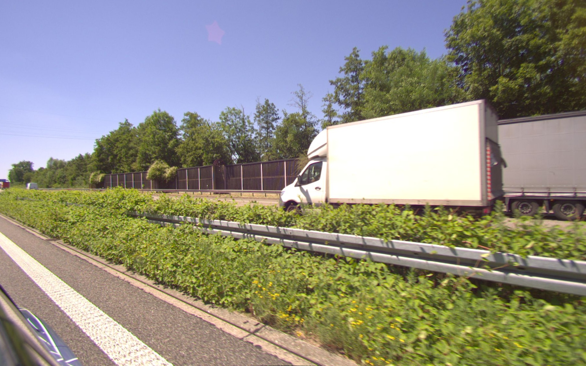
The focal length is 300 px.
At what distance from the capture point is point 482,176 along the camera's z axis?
22.3ft

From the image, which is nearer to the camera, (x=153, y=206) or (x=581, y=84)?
(x=581, y=84)

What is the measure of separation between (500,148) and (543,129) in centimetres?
77

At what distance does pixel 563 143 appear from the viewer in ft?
19.4

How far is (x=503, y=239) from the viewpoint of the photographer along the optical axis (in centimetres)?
324

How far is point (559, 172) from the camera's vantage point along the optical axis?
594cm

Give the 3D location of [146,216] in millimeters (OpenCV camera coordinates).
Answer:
(-3749, 890, 8041)

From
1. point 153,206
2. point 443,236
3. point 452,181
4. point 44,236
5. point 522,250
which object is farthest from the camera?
point 44,236

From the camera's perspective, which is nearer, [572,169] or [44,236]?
[572,169]

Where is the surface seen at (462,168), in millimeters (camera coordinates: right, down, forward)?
(4050, -298, 7067)

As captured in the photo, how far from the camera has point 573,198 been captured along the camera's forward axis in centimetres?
584

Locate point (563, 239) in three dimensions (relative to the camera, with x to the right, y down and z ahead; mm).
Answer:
(2549, 522, 2819)

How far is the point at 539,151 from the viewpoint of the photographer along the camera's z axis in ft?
20.2

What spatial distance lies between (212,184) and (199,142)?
8.11m

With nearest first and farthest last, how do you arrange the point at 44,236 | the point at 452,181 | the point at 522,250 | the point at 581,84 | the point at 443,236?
the point at 522,250 → the point at 443,236 → the point at 581,84 → the point at 452,181 → the point at 44,236

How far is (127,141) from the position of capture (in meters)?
62.9

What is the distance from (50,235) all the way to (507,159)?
12.2 meters

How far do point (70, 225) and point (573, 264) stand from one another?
11.5 meters

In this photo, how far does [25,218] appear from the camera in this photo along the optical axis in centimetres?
1179

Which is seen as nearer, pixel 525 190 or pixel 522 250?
pixel 522 250

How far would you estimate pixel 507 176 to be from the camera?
649 centimetres

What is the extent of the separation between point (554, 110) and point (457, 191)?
232cm

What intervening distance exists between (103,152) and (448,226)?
8335 centimetres
